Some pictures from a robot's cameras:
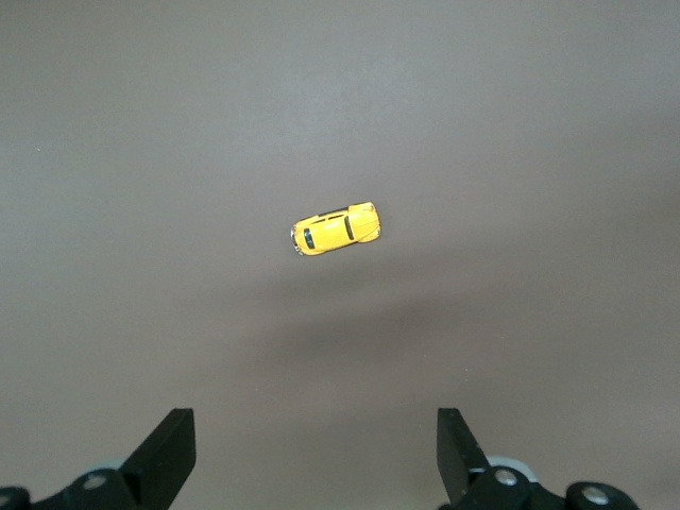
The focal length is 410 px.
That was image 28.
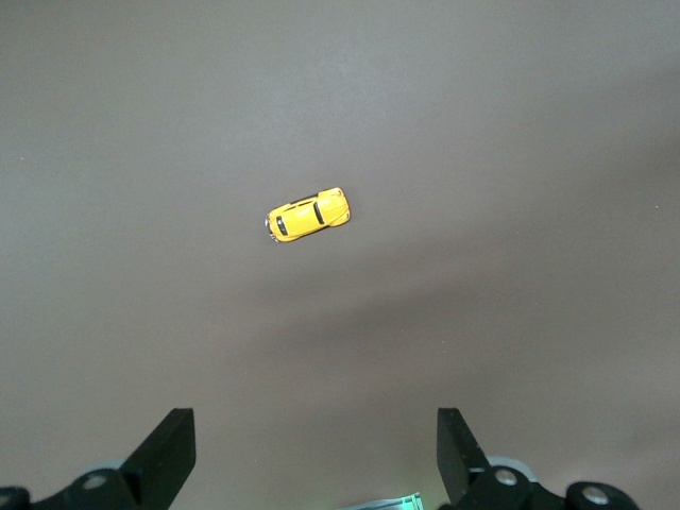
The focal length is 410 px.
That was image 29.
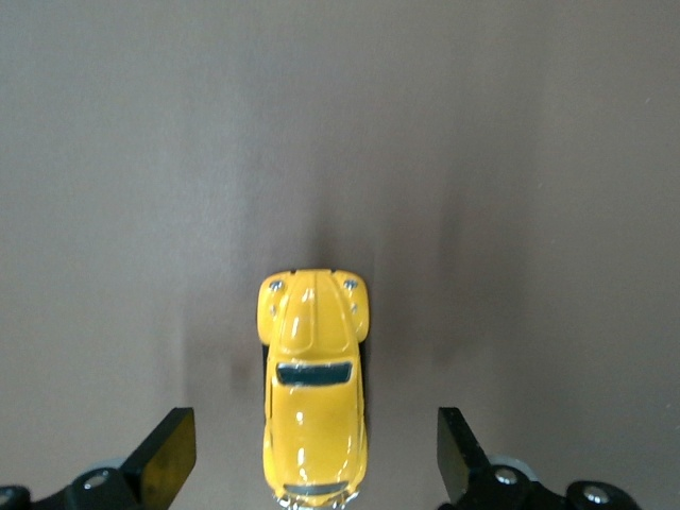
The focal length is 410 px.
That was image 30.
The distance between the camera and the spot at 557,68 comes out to 7.4 inches.
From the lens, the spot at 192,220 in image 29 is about 21.6 inches away.
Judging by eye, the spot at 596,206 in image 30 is 7.7 inches from the camera.
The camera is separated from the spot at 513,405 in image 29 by 24.3 inches.
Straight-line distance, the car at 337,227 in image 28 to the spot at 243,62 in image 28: 8.7 inches.
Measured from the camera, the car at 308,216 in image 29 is 20.4 inches away.
